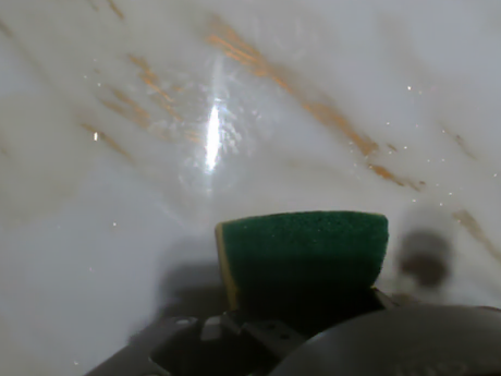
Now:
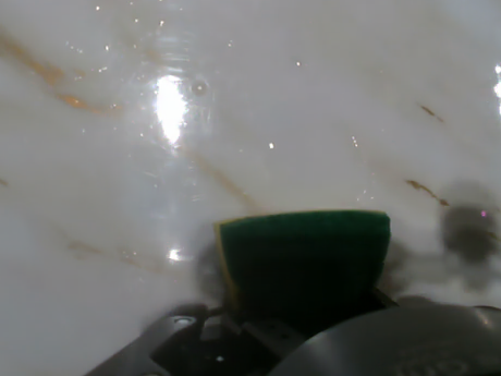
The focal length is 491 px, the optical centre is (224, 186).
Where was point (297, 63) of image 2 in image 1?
out of view
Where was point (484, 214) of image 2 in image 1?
out of view
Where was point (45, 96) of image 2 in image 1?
[359, 163]
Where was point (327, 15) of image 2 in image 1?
out of view
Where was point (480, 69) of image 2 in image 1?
out of view
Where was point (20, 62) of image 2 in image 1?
[341, 131]
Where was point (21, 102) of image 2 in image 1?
[337, 166]
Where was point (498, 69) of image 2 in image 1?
out of view
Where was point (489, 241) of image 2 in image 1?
out of view
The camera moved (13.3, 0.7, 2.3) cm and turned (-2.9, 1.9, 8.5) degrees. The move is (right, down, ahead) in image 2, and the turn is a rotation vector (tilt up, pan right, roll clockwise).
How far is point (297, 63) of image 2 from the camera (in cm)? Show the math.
In image 1: out of view, so can't triangulate
Depth by eye: about 22.3 cm
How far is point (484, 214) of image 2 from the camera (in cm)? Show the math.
In image 1: out of view, so can't triangulate
Depth by eye: about 22.9 cm
